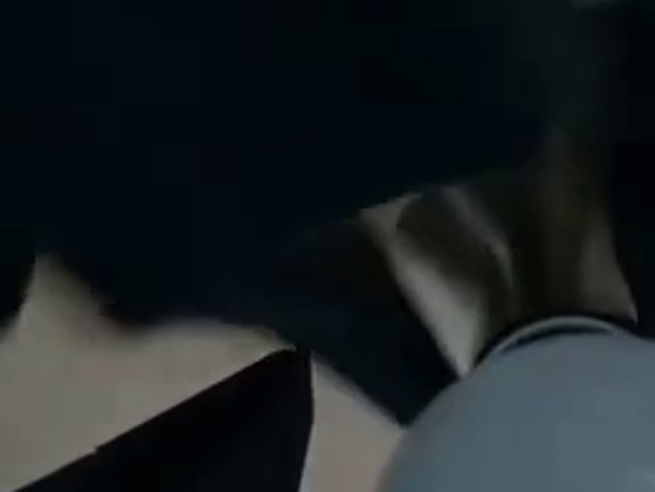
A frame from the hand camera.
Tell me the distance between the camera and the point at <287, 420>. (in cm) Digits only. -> 10.0
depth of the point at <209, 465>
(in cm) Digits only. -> 8.1
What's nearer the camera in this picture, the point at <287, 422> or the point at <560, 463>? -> point at <560, 463>
